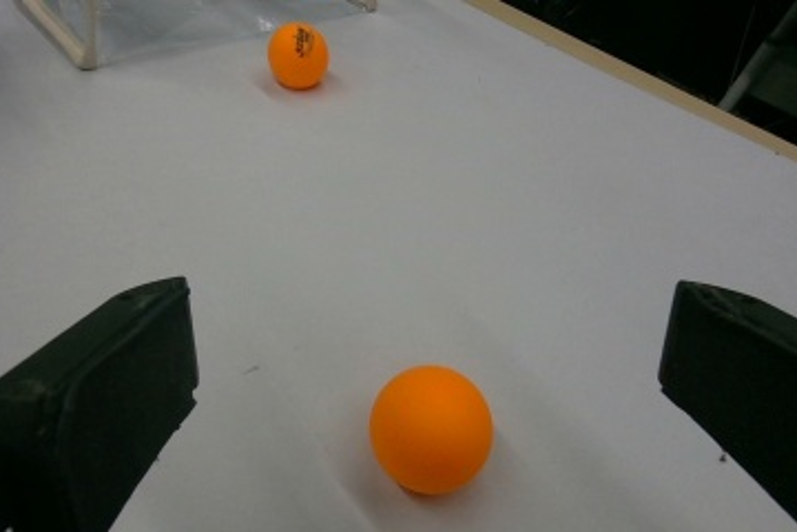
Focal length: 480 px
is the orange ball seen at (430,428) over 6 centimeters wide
no
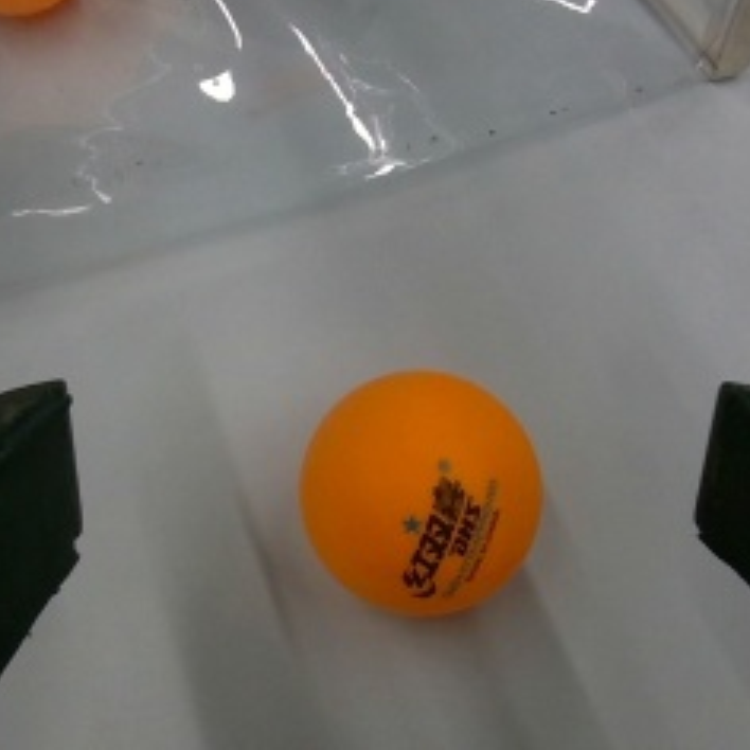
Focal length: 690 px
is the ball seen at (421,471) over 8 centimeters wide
no
